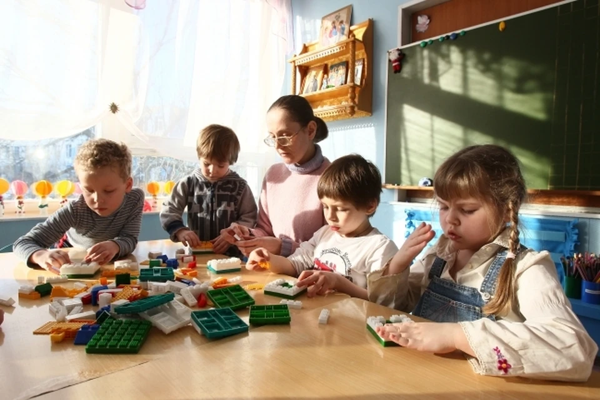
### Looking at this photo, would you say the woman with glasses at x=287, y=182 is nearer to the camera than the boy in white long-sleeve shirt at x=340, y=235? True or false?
false

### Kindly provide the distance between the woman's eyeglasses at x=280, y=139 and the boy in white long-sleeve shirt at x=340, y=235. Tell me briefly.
About 0.41 meters.

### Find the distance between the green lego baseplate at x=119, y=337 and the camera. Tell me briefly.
0.85 meters from the camera.

